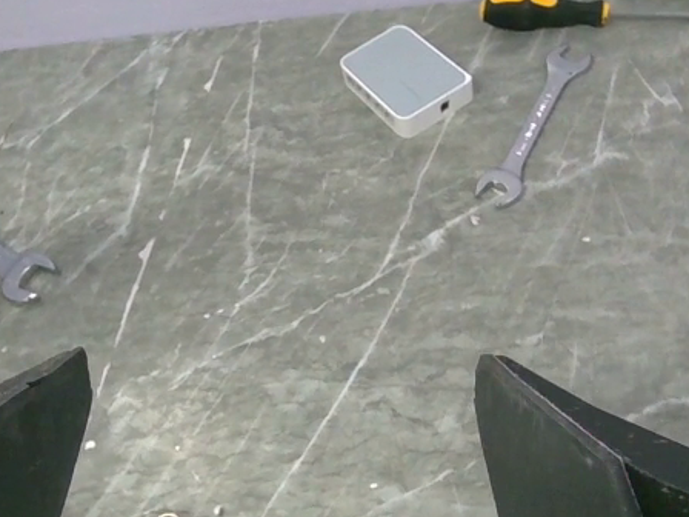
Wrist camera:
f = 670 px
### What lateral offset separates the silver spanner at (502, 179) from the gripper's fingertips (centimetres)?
right by 14.7

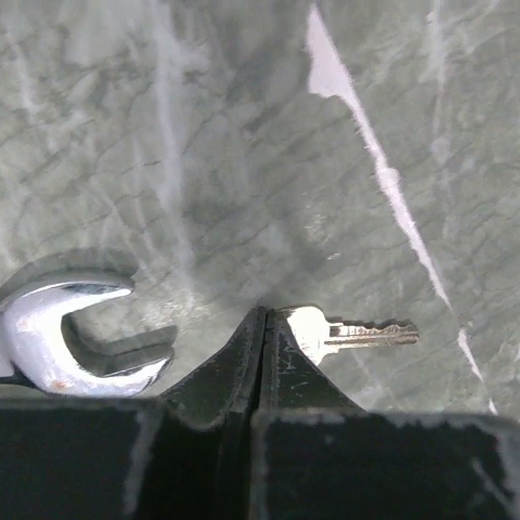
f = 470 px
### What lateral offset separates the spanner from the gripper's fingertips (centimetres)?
left by 7.6

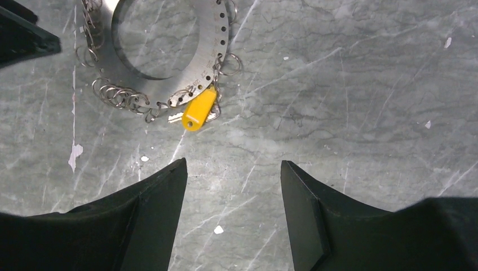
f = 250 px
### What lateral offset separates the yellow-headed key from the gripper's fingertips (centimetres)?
left by 3.5

